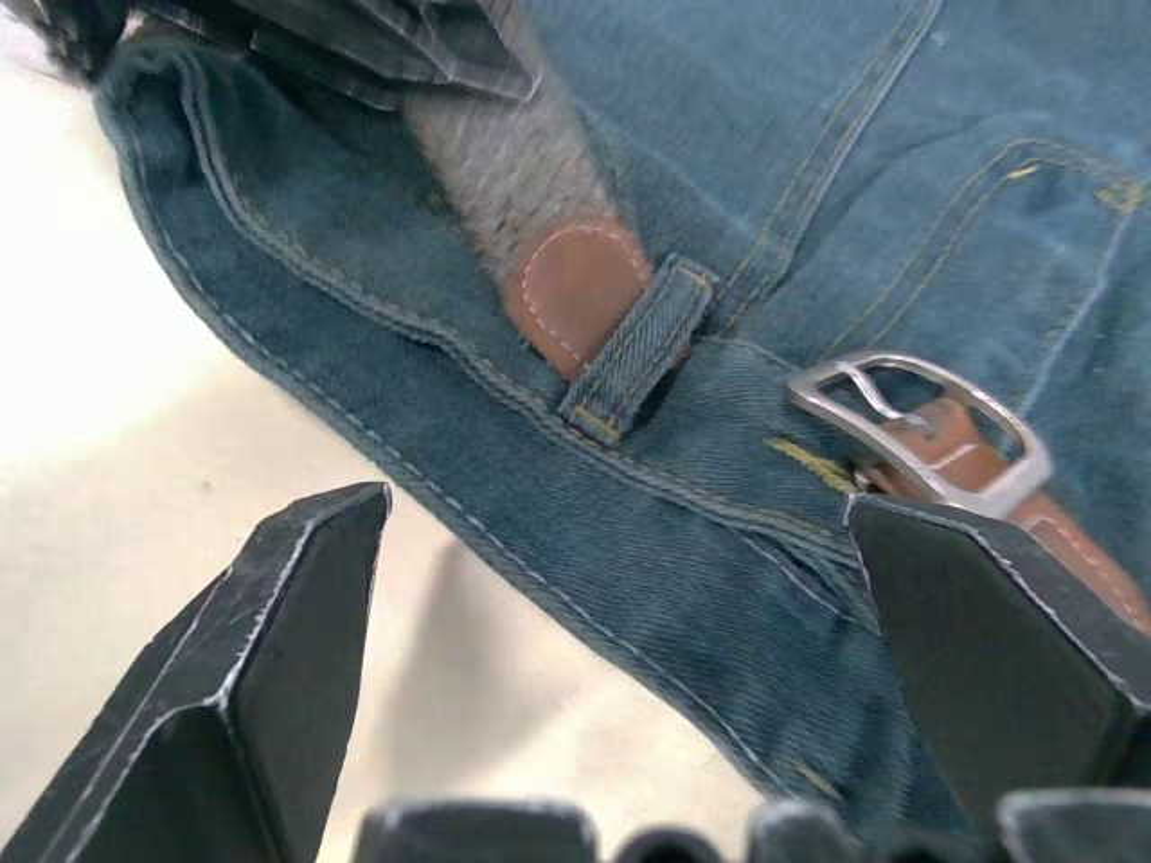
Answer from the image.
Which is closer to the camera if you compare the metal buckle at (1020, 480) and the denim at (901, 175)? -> the metal buckle
